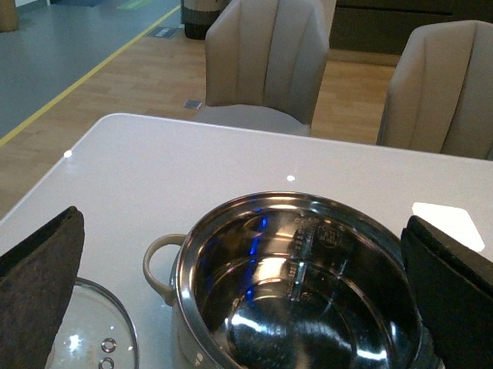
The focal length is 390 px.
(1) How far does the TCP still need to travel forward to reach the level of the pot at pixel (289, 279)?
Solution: 24.1 centimeters
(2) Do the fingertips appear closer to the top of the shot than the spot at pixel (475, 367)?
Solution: Yes
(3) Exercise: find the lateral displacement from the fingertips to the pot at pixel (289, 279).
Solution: Right by 9.1 centimeters
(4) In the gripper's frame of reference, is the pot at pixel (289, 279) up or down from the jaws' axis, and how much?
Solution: Down by 30.4 centimeters
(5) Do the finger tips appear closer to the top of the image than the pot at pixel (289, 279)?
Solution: Yes
